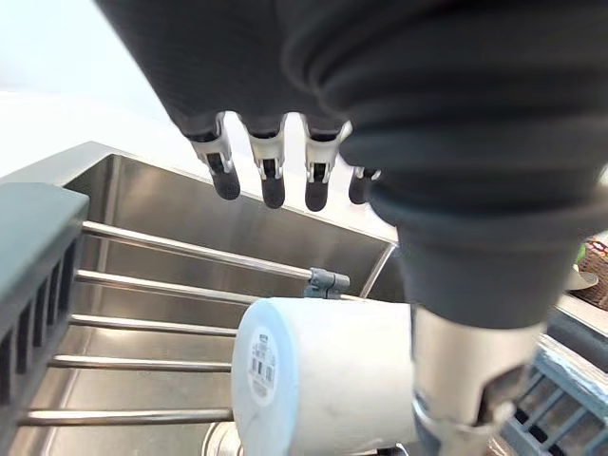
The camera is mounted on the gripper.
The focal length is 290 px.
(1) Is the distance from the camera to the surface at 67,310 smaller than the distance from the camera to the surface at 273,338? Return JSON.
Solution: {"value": false}
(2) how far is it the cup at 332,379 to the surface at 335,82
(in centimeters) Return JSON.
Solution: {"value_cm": 9.4}
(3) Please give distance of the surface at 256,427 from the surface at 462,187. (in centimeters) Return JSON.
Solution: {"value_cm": 12.6}
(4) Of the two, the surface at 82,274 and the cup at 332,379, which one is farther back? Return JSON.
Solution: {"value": "surface at 82,274"}
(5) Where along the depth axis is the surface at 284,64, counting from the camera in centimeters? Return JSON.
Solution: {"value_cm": 6.5}
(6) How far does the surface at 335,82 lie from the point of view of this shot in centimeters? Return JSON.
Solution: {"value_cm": 5.5}
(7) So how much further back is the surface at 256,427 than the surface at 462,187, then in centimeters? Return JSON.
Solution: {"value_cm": 7.4}
